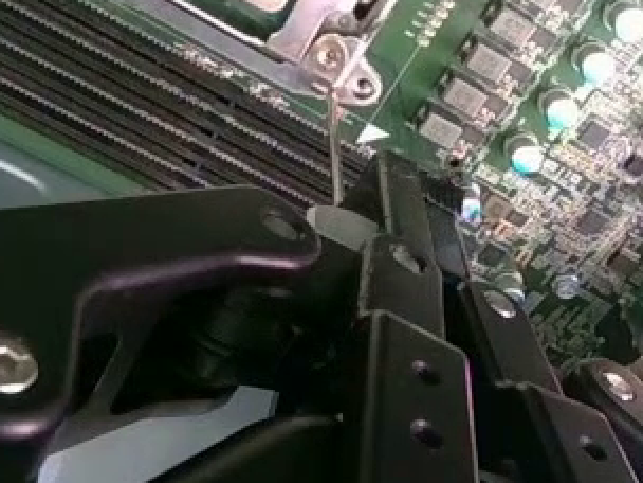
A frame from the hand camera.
(1) How far is the point at [13, 75] to the locking lever seen at [333, 142]? Use cm. Format: JSON
Solution: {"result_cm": 8.4}
(2) For this image, determine the depth of the locking lever seen at [333, 142]. Use cm. Format: JSON
Solution: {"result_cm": 21.8}
(3) From where this photo was taken, how far away is the point at [474, 49]? Use cm. Format: JSON
Solution: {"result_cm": 20.2}
(4) Which has the lower depth value, the point at [13, 75] or the point at [508, 469]? Format: JSON
Solution: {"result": "point at [508, 469]"}
(5) From the camera's point of view, which is nearer: the point at [303, 43] or the point at [335, 278]? Format: JSON
Solution: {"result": "point at [335, 278]"}
(6) the camera and the point at [339, 79] less than 10 centimeters apart? Format: JSON
Solution: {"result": false}
